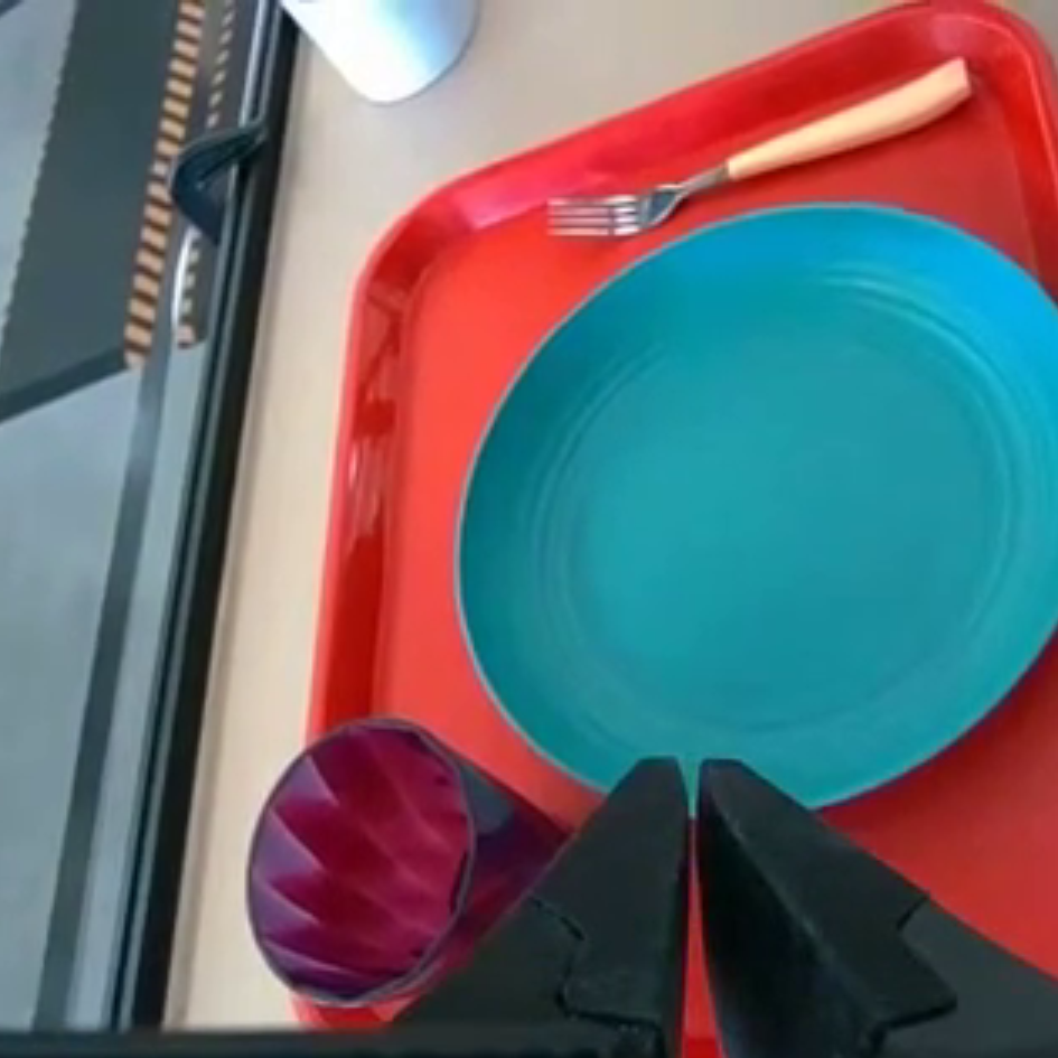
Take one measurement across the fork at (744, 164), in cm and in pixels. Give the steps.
Physical span: about 20.7 cm
Endpoints: (551, 231), (970, 86)
Span in pixels = sqrt((970 - 551)^2 + (231 - 86)^2) = 443 px
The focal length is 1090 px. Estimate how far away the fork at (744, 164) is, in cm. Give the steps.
Depth = focal length * physical span / span in pixels = 1090 * 20.7 / 443 = 50.9 cm
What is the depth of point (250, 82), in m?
0.74
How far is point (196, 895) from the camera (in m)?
0.53
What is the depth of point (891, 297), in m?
0.43
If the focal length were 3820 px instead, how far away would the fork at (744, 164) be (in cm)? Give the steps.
Depth = focal length * physical span / span in pixels = 3820 * 20.7 / 443 = 178.5 cm
